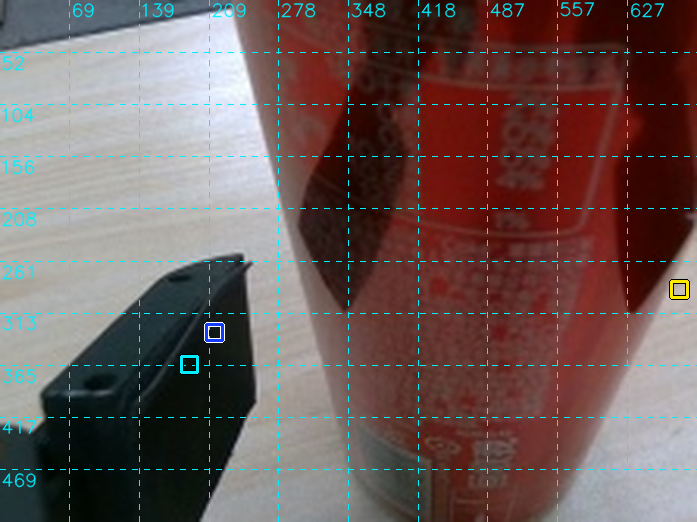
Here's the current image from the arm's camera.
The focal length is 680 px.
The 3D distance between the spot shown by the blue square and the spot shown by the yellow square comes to 13.2 centimetres.
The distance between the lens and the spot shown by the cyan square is 8.1 centimetres.
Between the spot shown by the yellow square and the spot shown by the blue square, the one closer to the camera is the spot shown by the blue square.
